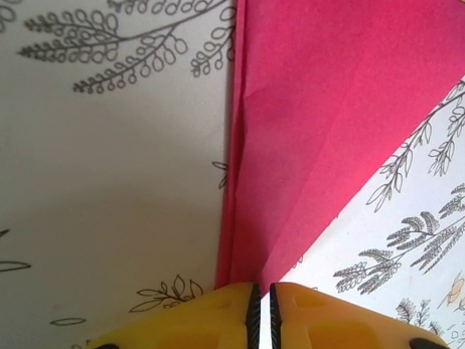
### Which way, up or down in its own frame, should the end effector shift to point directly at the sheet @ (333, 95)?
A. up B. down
A

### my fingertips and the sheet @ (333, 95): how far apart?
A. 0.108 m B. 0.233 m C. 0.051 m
C

